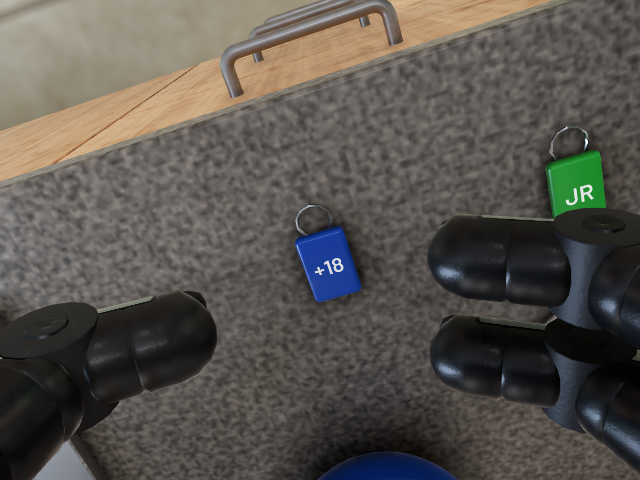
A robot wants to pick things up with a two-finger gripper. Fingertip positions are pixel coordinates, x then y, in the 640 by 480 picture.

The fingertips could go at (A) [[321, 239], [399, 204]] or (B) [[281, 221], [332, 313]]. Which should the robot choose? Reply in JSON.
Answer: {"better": "B", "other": "finger_hits_object"}

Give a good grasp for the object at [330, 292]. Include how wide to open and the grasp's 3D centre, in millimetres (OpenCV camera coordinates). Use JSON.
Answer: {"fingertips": [[289, 273], [368, 250]], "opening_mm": 54, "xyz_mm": [6, 14, 360]}

